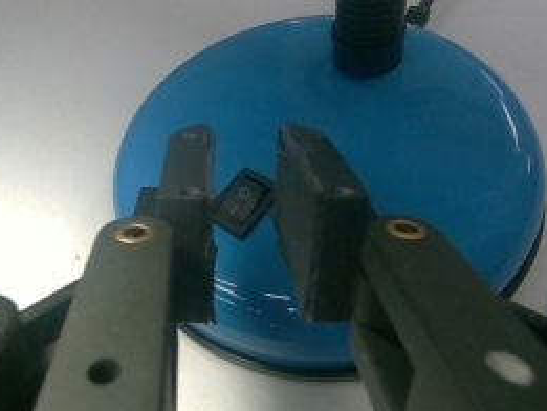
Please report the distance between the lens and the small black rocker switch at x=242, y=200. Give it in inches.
It's roughly 5.4in from the lens.
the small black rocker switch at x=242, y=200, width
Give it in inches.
I'd put it at 0.6in.
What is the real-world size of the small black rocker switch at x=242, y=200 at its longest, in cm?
It measures roughly 2.0cm.
